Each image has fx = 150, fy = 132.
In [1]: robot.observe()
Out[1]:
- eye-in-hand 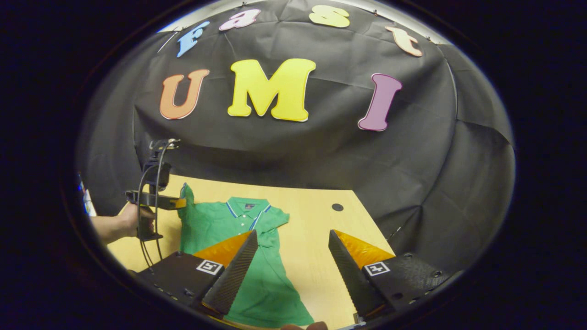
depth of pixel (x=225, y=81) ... 47.9 cm
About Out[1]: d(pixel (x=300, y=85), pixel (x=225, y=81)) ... 32.9 cm
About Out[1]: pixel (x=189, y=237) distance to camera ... 32.1 cm
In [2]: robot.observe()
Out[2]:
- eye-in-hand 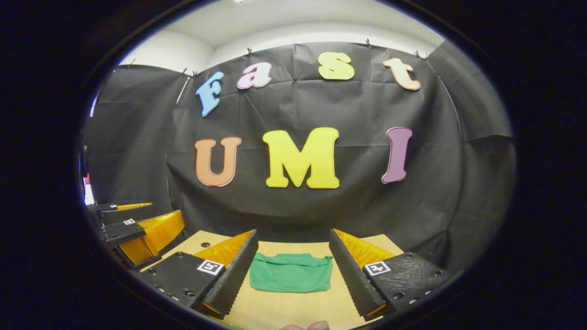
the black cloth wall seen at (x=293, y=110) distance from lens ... 67.4 cm
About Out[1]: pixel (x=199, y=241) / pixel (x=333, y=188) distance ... 65.6 cm
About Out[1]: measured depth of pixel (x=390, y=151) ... 60.5 cm
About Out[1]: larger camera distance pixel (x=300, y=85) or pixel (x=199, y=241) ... Pixel (x=300, y=85)
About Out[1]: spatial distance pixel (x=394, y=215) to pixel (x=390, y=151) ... 39.6 cm
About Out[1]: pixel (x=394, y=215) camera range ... 63.5 cm
